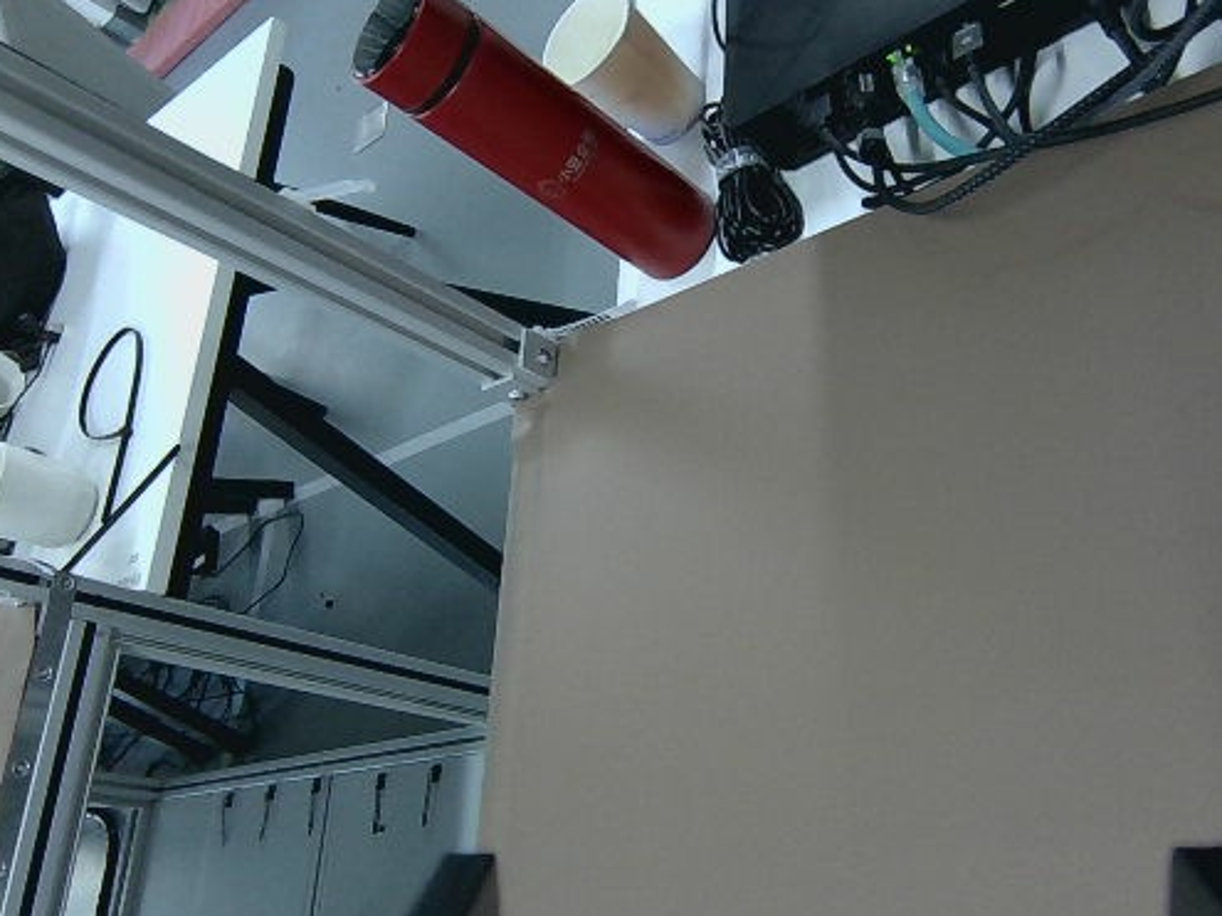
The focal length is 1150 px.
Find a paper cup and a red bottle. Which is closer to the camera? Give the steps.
Paper cup: at (608, 55), depth: about 69.3 cm
Red bottle: at (428, 55), depth: about 57.9 cm
Comparison: 57.9 < 69.3
Answer: red bottle
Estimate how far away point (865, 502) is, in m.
0.51
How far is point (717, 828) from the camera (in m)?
0.50
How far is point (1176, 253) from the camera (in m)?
0.45
